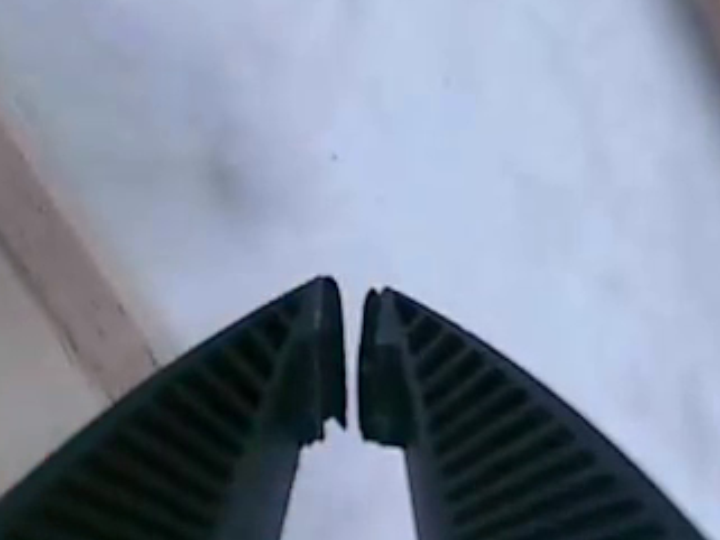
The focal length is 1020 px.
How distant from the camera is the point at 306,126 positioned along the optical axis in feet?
0.540

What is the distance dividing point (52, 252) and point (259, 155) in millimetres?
39

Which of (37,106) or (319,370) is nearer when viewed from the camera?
(319,370)

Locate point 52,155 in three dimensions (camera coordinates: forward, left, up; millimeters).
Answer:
(168, 51, 19)

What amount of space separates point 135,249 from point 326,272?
32mm

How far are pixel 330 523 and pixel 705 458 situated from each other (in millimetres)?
66

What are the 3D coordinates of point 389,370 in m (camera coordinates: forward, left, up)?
(0.117, -0.003, -0.011)

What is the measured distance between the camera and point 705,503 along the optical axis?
183mm

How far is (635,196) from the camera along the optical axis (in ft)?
0.542

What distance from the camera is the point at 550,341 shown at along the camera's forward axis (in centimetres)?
17.4

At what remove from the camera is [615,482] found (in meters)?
0.096

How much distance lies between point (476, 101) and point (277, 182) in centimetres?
3.6

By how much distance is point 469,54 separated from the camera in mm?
159

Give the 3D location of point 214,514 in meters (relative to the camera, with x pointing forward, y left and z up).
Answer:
(0.094, 0.013, -0.022)

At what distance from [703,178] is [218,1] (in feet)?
0.272

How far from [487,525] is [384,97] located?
3.40 inches

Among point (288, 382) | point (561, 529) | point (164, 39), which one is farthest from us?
point (164, 39)

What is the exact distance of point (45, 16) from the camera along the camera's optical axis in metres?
0.160

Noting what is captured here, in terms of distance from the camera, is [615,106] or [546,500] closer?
[546,500]

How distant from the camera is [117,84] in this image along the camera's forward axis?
163 millimetres

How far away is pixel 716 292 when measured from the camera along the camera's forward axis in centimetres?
17.0

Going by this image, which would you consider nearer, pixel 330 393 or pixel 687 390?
pixel 330 393

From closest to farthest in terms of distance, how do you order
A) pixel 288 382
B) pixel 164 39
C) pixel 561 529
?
pixel 561 529 → pixel 288 382 → pixel 164 39
